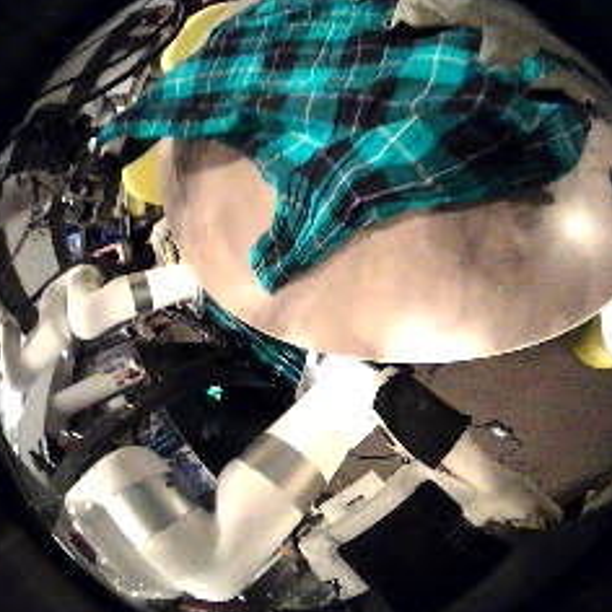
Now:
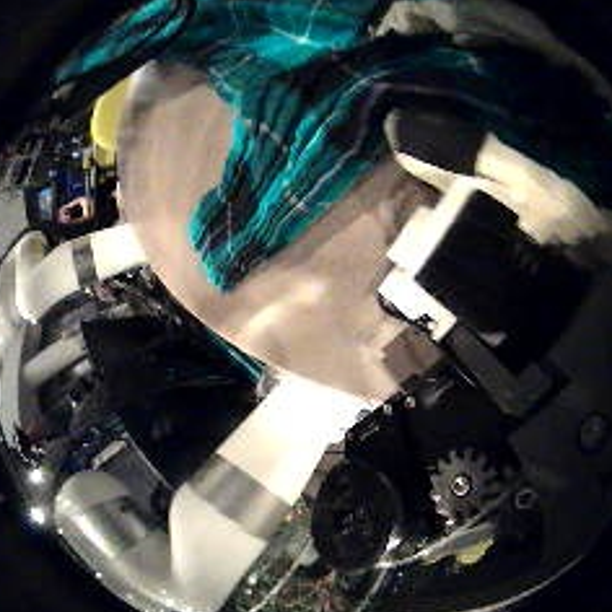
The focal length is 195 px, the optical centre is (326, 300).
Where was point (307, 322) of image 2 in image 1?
[331, 308]
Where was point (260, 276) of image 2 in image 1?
[300, 283]
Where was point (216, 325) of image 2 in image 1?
[267, 325]
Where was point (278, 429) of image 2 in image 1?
[316, 411]
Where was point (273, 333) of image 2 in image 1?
[310, 321]
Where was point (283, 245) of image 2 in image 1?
[313, 261]
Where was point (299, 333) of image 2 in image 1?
[327, 316]
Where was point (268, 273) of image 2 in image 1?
[305, 281]
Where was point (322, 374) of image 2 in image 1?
[345, 345]
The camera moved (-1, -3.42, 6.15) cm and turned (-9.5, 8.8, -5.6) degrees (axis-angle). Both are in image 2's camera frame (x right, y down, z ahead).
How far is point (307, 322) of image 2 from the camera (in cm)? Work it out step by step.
In image 1: (331, 308)
Lens distortion: small
Corrected for the turn = (331, 308) rotated by (9.5, -8.8, 5.6) degrees = (302, 274)
Disparity in y = 274 − 322 = -48 px
Pixels from centre = 274 − 300 = -26 px
Depth = (focal length × move down − pixels from centre × move ahead) ÷ disparity = (195 × (-3.42) − (-26) × 6.15) ÷ (-48) = (-666.9 − (-159.9)) ÷ (-48) = -507 ÷ (-48) = 10.6 cm
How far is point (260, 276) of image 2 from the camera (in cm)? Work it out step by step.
In image 1: (300, 283)
Lens distortion: small
Corrected for the turn = (300, 283) rotated by (9.5, -8.8, 5.6) degrees = (271, 244)
Disparity in y = 244 − 276 = -32 px
Pixels from centre = 244 − 300 = -56 px
Depth = (focal length × move down − pixels from centre × move ahead) ÷ disparity = (195 × (-3.42) − (-56) × 6.15) ÷ (-32) = (-666.9 − (-344.4)) ÷ (-32) = -322.5 ÷ (-32) = 10.1 cm
